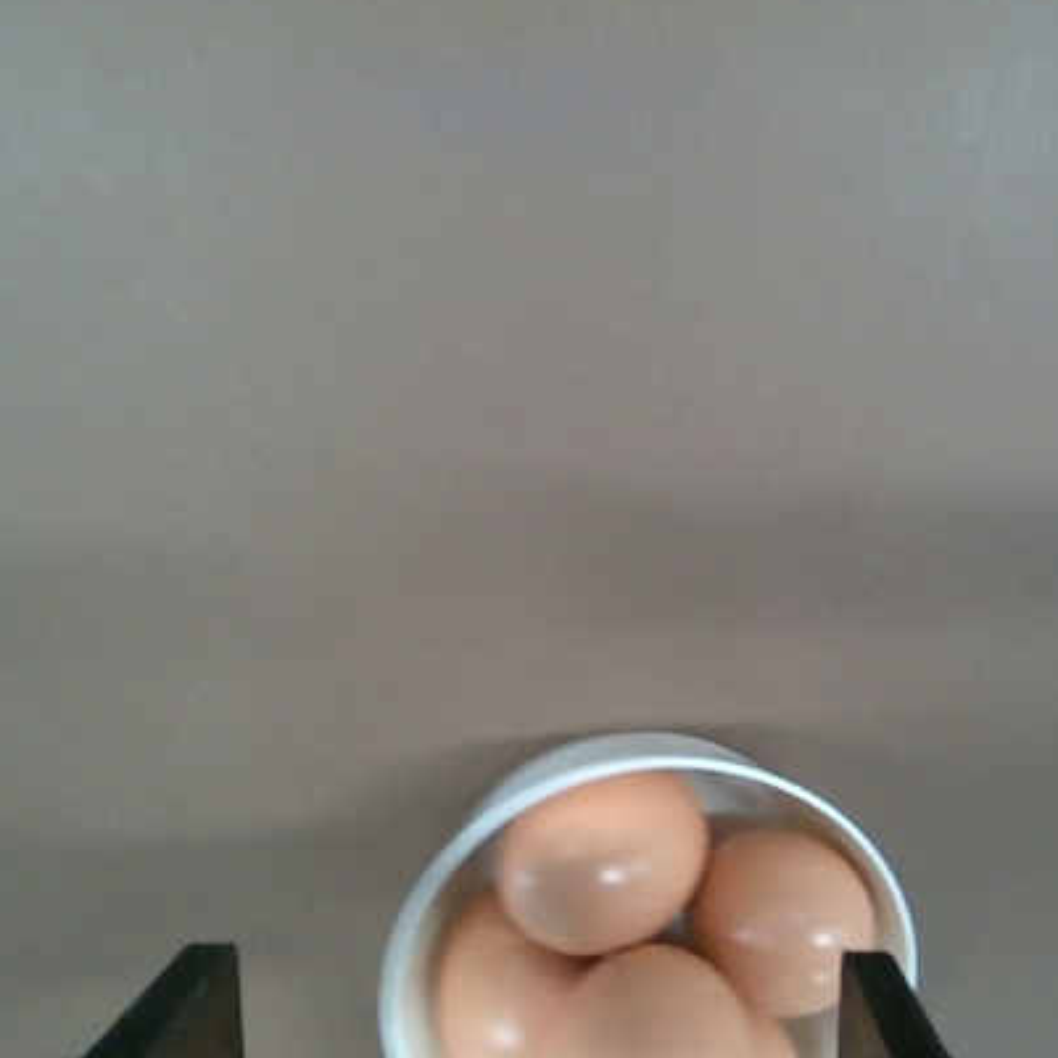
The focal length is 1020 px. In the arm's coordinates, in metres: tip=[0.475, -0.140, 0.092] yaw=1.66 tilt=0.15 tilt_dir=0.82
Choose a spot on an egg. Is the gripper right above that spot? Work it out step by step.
Egg: at (600, 866)
Going straight down, the gripper lands at: (537, 842)
Gap right in the image ≈ 0.013 m
Gap up in the image ≈ -0.005 m
Image right, in the arm's axes = (cos(yaw), sin(yaw)) = (cos(1.66), sin(1.66)) = (-0.089, 0.996)
Image up, in the arm's axes = (-sin(yaw), cos(yaw)) = (-0.996, -0.089)
Move = gap right × image right + gap up × image up = 0.013 × (-0.089, 0.996) + (-0.005) × (-0.996, -0.089) = (0.004, 0.013) m
New position = tip + move = (0.475, -0.140) + (0.004, 0.013) = (0.479, -0.127) m
Distance to move = √(0.004² + 0.013²) = 0.014 m
Lined up (within 0.02 m)? 0.014 < 0.02, so yes
